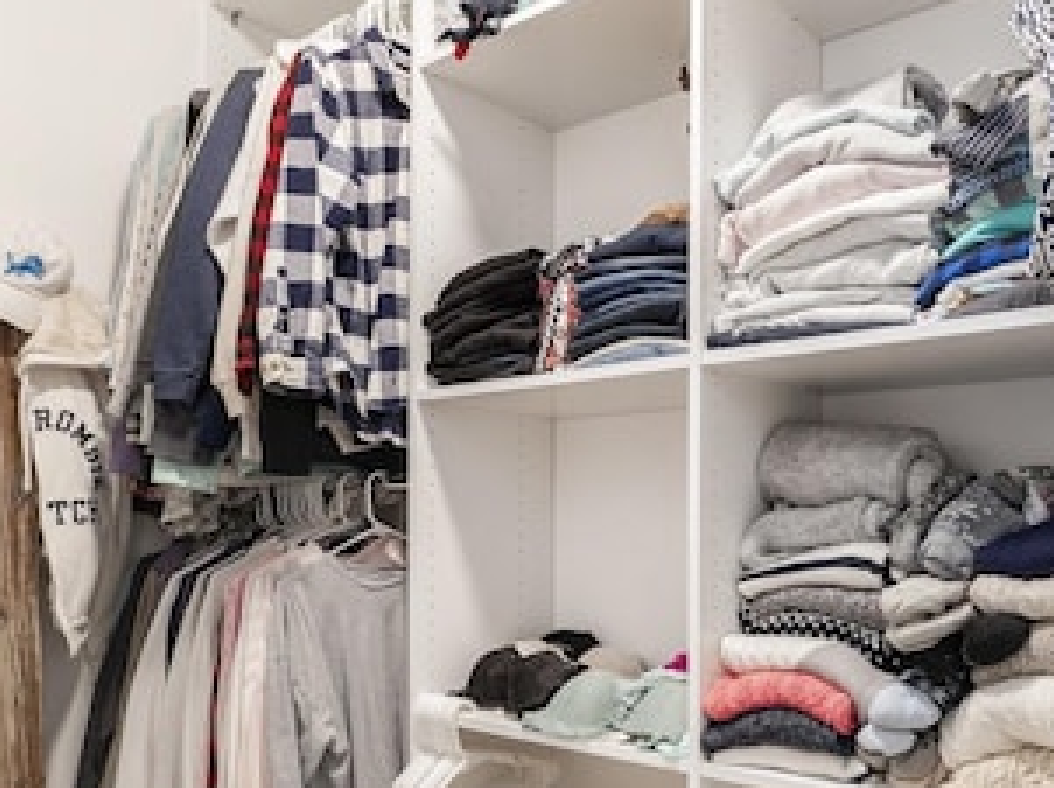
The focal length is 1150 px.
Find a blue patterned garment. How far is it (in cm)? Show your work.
Location: (344, 239)
Edge pixels: (348, 425), (351, 40)
Size in pixels = √((351 - 348)² + (425 - 40)²) = 385 px
Physical size ≈ 62.3 cm
Distance = focal length · physical size / size in pixels = 1150 · 62.3 / 385 = 186.1 cm
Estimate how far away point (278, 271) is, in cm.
177.5
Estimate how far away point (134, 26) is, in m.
2.24
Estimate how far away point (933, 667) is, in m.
1.44
